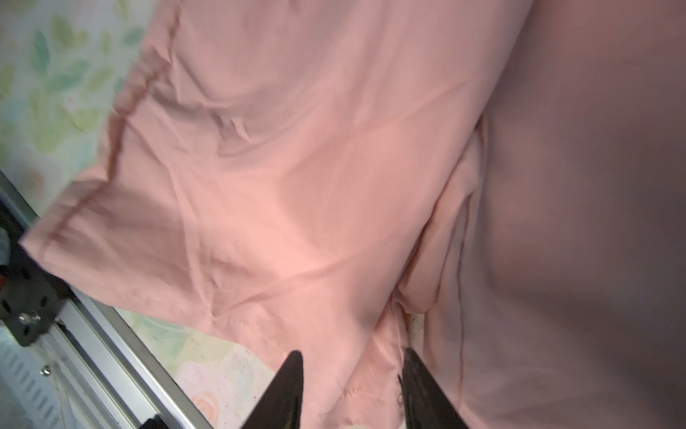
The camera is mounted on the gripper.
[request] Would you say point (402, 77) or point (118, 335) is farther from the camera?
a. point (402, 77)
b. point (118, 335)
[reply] b.
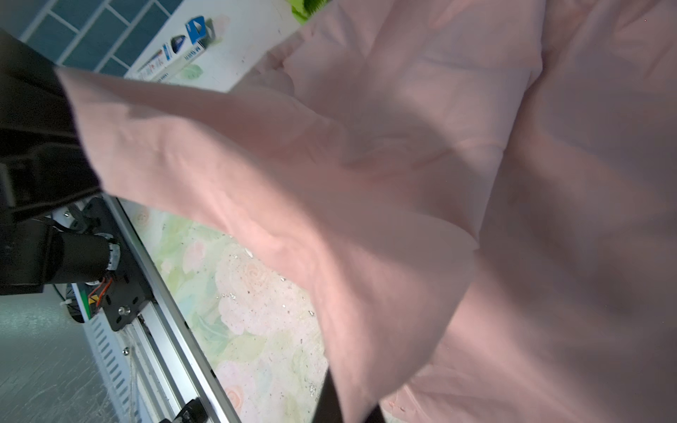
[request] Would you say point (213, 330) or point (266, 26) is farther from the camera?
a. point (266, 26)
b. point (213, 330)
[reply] a.
